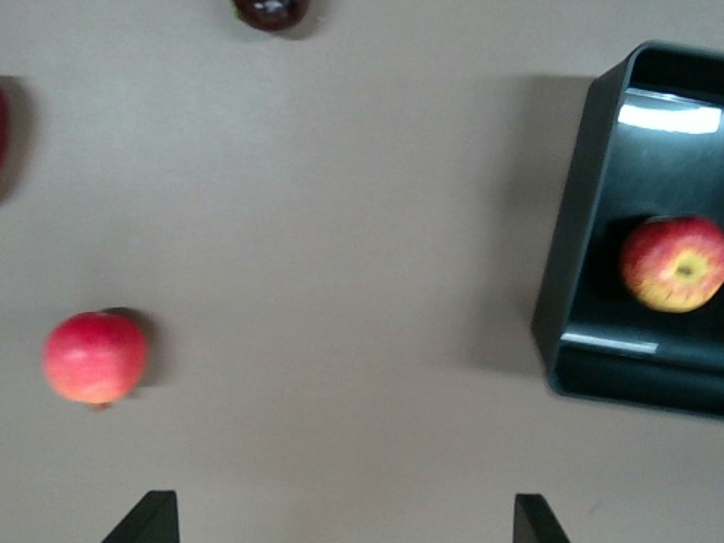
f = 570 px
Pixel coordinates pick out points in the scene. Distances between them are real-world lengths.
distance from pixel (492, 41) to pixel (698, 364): 334 millimeters
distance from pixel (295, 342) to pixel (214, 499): 192 millimeters
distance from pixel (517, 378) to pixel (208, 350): 284 millimeters
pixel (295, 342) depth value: 517 millimeters
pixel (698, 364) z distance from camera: 497 millimeters
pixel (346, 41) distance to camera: 459 millimeters
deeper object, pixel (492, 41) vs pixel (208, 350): pixel (208, 350)
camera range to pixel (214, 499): 562 millimeters
